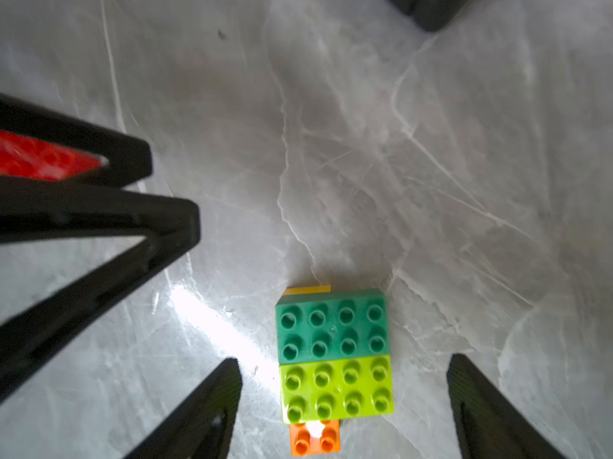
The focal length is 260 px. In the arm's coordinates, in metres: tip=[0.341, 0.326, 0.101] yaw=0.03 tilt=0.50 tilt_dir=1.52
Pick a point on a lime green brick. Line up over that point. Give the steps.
Lime green brick: pixel (336, 389)
Spot straight below the gripper: (334, 321)
Gap right in the image: about 0.001 m
Gap up in the image: about -0.035 m
Image right, in the arm's axes = (cos(yaw), sin(yaw)) = (cos(0.03), sin(0.03)) = (1.000, 0.030)
Image up, in the arm's axes = (-sin(yaw), cos(yaw)) = (-0.030, 1.000)
Move = gap right * image right + gap up * image up = 0.001 * (1.000, 0.030) + (-0.035) * (-0.030, 1.000) = (0.002, -0.035) m
New position = tip + move = (0.341, 0.326) + (0.002, -0.035) = (0.343, 0.291) m
Length of the move = sqrt(0.002^2 + (-0.035)^2) = 0.035 m
Lined up before moving (within 0.02 m)? 0.035 >= 0.02, so no
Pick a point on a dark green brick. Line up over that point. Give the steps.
Dark green brick: pixel (332, 329)
Spot straight below the gripper: (334, 321)
Gap right in the image: about -0.001 m
Gap up in the image: about -0.003 m
Image right, in the arm's axes = (cos(yaw), sin(yaw)) = (cos(0.03), sin(0.03)) = (1.000, 0.030)
Image up, in the arm's axes = (-sin(yaw), cos(yaw)) = (-0.030, 1.000)
Move = gap right * image right + gap up * image up = -0.001 * (1.000, 0.030) + (-0.003) * (-0.030, 1.000) = (-0.001, -0.003) m
New position = tip + move = (0.341, 0.326) + (-0.001, -0.003) = (0.340, 0.323) m
Length of the move = sqrt((-0.001)^2 + (-0.003)^2) = 0.003 m
Lined up before moving (within 0.02 m)? 0.003 < 0.02, so yes
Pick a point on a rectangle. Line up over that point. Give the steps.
Rectangle: pixel (336, 355)
Spot straight below the gripper: (334, 321)
Gap right in the image: about 0.001 m
Gap up in the image: about -0.017 m
Image right, in the arm's axes = (cos(yaw), sin(yaw)) = (cos(0.03), sin(0.03)) = (1.000, 0.030)
Image up, in the arm's axes = (-sin(yaw), cos(yaw)) = (-0.030, 1.000)
Move = gap right * image right + gap up * image up = 0.001 * (1.000, 0.030) + (-0.017) * (-0.030, 1.000) = (0.002, -0.017) m
New position = tip + move = (0.341, 0.326) + (0.002, -0.017) = (0.343, 0.309) m
Length of the move = sqrt(0.002^2 + (-0.017)^2) = 0.017 m
Lined up before moving (within 0.02 m)? 0.017 < 0.02, so yes
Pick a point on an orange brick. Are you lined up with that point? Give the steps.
Orange brick: pixel (315, 438)
Spot straight below the gripper: (334, 321)
Gap right in the image: about -0.011 m
Gap up in the image: about -0.072 m
Image right, in the arm's axes = (cos(yaw), sin(yaw)) = (cos(0.03), sin(0.03)) = (1.000, 0.030)
Image up, in the arm's axes = (-sin(yaw), cos(yaw)) = (-0.030, 1.000)
Move = gap right * image right + gap up * image up = -0.011 * (1.000, 0.030) + (-0.072) * (-0.030, 1.000) = (-0.009, -0.072) m
New position = tip + move = (0.341, 0.326) + (-0.009, -0.072) = (0.332, 0.254) m
Length of the move = sqrt((-0.009)^2 + (-0.072)^2) = 0.073 m
Lined up (within 0.02 m)? 0.073 >= 0.02, so no
